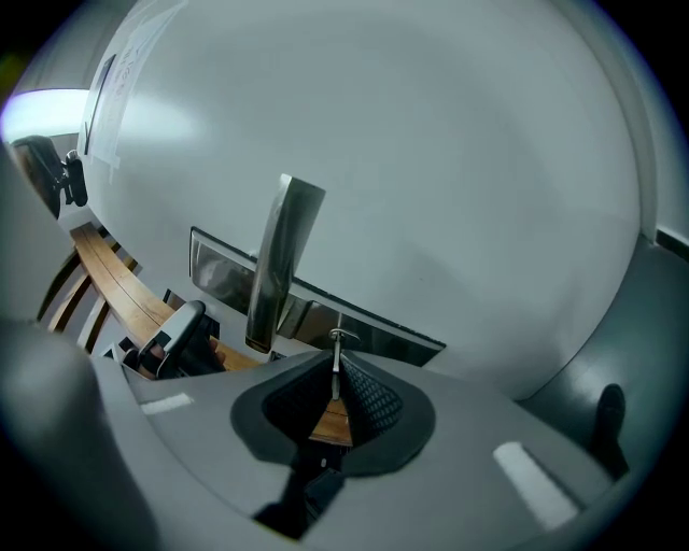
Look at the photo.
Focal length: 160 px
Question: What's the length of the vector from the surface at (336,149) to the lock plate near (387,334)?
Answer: around 6.7 inches

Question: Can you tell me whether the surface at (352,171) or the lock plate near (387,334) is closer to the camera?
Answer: the surface at (352,171)

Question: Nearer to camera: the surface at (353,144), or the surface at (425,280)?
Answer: the surface at (353,144)

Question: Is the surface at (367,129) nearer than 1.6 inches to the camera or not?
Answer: nope

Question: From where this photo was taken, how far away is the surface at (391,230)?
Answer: around 4.9 inches

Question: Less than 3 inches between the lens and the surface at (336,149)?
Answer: nope

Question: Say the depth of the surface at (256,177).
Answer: around 4.6 inches

